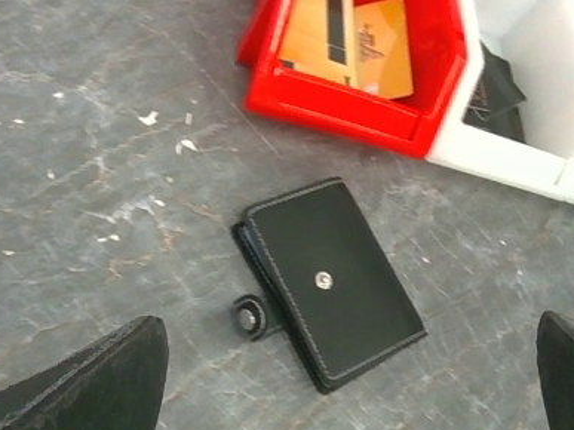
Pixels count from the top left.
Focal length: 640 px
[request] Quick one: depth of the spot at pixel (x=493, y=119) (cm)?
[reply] It's about 45.9 centimetres away.
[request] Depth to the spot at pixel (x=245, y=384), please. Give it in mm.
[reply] Close to 316 millimetres.
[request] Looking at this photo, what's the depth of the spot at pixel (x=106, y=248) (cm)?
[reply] Estimated at 32.2 centimetres.
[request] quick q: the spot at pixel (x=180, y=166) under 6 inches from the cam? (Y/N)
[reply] N
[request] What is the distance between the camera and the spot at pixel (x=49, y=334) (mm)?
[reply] Roughly 293 millimetres.
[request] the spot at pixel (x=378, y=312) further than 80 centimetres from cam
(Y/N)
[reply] N
